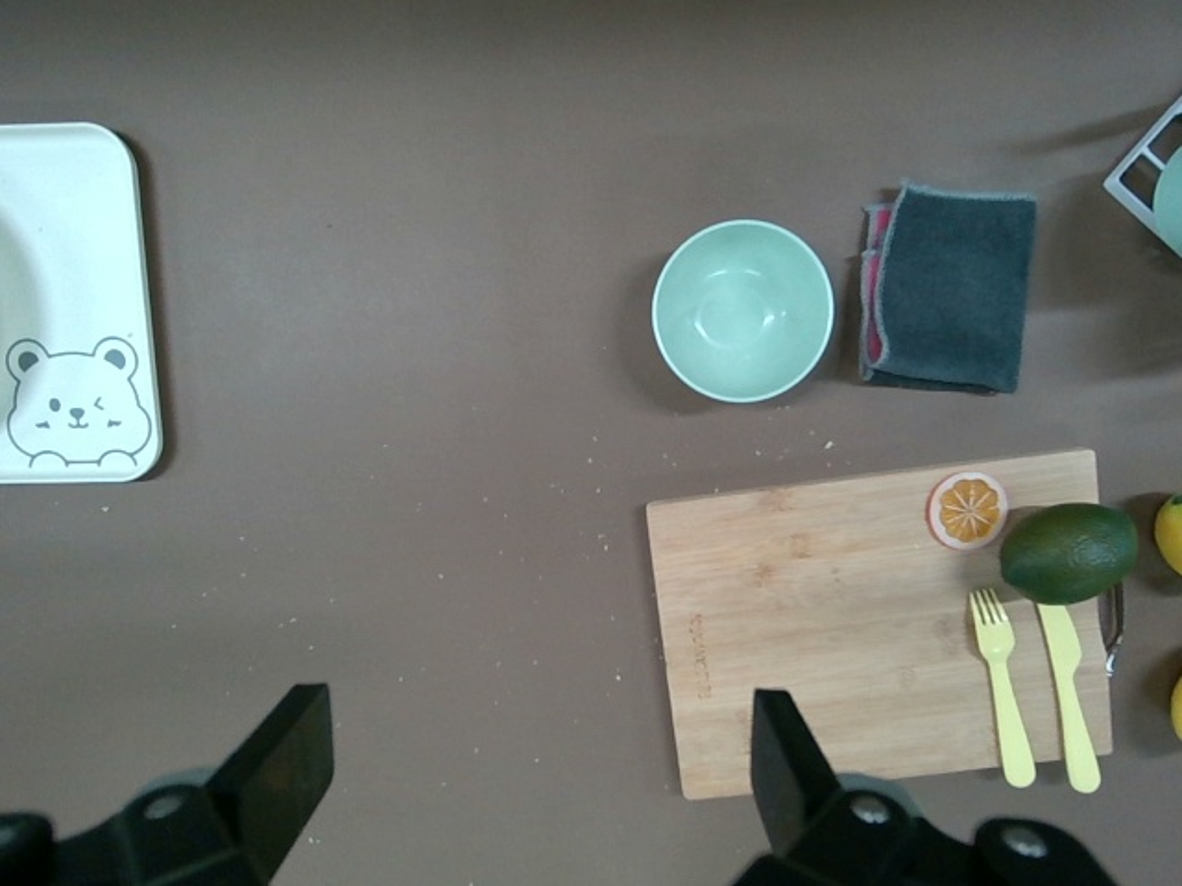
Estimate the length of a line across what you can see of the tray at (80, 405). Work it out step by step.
Actual size ≈ 27.2 cm
Edge pixels: (81, 122), (81, 480)
Size in pixels = 480 - 122 = 358 px
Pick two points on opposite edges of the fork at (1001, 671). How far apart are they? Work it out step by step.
Actual size ≈ 15.9 cm
Edge pixels: (985, 587), (1024, 786)
Size in pixels = sqrt((1024 - 985)^2 + (786 - 587)^2) = 203 px
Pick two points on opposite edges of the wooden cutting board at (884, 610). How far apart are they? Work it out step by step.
Actual size ≈ 23.8 cm
Edge pixels: (869, 474), (904, 775)
Size in pixels = sqrt((904 - 869)^2 + (775 - 474)^2) = 303 px
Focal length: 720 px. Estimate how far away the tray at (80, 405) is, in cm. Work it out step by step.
Distance = focal length * actual size / size in pixels = 720 * 27.2 / 358 = 54.7 cm
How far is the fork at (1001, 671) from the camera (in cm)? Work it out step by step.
Distance = focal length * actual size / size in pixels = 720 * 15.9 / 203 = 56.4 cm
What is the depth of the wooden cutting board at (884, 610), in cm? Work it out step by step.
Distance = focal length * actual size / size in pixels = 720 * 23.8 / 303 = 56.6 cm
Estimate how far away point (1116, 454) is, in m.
0.53
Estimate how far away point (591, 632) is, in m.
0.56
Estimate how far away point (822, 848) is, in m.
0.10
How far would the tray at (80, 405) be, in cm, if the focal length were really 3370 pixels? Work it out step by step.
Distance = focal length * actual size / size in pixels = 3370 * 27.2 / 358 = 256.0 cm
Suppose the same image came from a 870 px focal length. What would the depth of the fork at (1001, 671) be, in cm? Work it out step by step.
Distance = focal length * actual size / size in pixels = 870 * 15.9 / 203 = 68.1 cm
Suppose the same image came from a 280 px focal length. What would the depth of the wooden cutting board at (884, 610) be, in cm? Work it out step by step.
Distance = focal length * actual size / size in pixels = 280 * 23.8 / 303 = 22.0 cm
